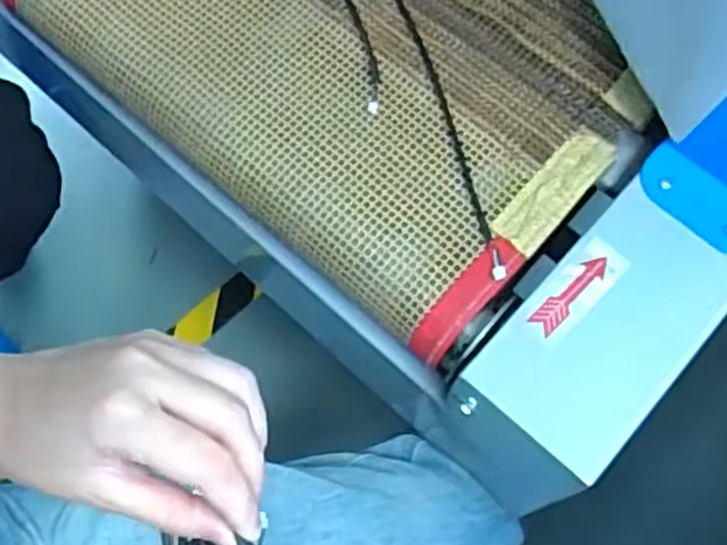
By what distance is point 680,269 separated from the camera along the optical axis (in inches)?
18.18

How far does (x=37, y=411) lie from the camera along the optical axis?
0.296 meters

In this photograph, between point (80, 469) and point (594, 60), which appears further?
point (594, 60)

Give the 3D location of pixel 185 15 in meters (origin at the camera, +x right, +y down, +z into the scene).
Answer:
(-0.118, -0.170, 0.537)

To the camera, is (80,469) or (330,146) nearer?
(80,469)

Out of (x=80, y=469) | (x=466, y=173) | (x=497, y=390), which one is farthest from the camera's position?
(x=466, y=173)

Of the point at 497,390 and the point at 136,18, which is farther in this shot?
the point at 136,18

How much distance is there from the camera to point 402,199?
48.4cm

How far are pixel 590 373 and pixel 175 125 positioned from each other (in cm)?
29.1

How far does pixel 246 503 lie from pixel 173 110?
0.983ft

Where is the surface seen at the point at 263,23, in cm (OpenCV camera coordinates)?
(-6.5, -16.2, 53.0)

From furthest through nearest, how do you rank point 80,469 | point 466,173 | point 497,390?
1. point 466,173
2. point 497,390
3. point 80,469

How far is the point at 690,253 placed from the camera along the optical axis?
46.5cm

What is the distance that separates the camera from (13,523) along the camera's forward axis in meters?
0.470

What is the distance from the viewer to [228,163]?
0.506 m

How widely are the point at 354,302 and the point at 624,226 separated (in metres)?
0.161

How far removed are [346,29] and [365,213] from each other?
0.418ft

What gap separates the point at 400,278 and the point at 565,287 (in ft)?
0.300

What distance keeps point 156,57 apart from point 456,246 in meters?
0.232

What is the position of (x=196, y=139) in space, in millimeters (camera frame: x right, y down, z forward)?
(-105, -83, 512)

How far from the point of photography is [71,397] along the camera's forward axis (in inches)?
11.38

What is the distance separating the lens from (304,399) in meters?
1.062

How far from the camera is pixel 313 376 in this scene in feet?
3.471
